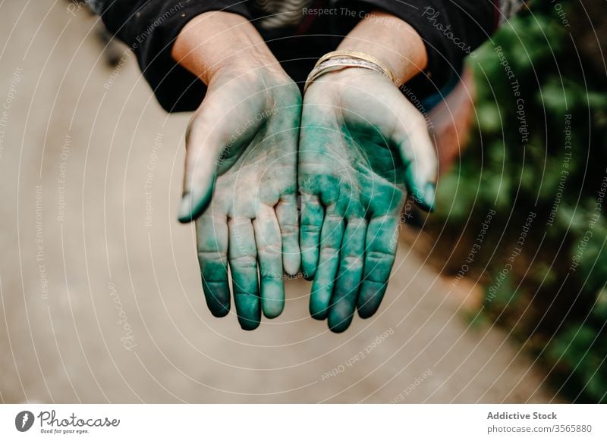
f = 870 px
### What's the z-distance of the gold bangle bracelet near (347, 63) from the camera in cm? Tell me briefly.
I'd estimate 60.4 cm.

